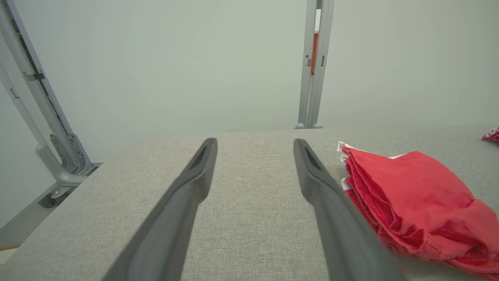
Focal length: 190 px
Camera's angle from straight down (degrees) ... 59°
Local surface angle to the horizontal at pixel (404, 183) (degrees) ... 6°
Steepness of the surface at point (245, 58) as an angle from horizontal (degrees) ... 90°
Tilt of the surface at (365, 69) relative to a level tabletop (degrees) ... 90°
